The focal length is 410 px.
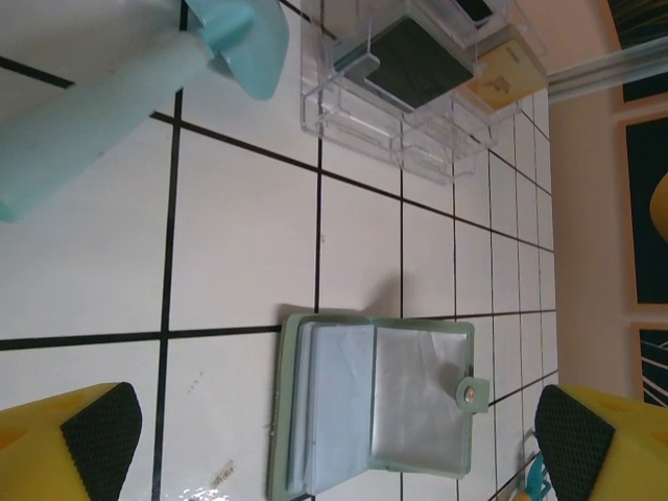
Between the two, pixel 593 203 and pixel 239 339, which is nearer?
pixel 239 339

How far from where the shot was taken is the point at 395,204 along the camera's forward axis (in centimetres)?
33.6

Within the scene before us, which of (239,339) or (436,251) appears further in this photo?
(436,251)

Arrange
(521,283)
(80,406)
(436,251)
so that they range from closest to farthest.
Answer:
1. (80,406)
2. (436,251)
3. (521,283)

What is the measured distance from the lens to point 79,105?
14.2cm

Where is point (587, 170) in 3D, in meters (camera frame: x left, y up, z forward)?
(-0.463, 0.149, 0.743)

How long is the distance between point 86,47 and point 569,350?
0.809 meters

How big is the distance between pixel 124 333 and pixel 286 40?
0.183m

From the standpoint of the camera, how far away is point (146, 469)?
17.6 centimetres

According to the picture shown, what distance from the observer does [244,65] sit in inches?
7.74

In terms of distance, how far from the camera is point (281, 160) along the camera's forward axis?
245 millimetres

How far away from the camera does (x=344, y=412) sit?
0.259m

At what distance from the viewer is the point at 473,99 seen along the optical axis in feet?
1.112

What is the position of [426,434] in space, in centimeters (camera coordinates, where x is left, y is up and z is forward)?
(-6.4, -12.4, 28.0)

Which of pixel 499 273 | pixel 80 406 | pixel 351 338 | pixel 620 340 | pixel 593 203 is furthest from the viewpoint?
pixel 593 203

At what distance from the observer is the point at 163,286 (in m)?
0.187

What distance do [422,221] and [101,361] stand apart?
0.907 ft

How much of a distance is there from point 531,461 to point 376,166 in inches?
18.90

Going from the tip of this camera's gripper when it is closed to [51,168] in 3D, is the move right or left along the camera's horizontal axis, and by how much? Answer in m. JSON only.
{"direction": "left", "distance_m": 0.095}

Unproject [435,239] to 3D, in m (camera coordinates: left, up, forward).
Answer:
(-0.097, 0.012, 0.386)

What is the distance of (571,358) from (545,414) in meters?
0.753

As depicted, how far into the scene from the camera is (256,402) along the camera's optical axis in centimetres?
22.2

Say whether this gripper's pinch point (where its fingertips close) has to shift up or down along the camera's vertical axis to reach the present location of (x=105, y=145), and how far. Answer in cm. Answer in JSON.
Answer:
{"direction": "up", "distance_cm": 7.4}

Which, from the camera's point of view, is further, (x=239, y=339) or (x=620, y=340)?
(x=620, y=340)

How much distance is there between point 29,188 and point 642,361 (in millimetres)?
830

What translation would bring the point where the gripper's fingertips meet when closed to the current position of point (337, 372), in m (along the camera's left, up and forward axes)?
(-0.002, -0.039, 0.159)

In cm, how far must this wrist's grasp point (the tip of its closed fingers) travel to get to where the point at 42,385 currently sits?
12.3
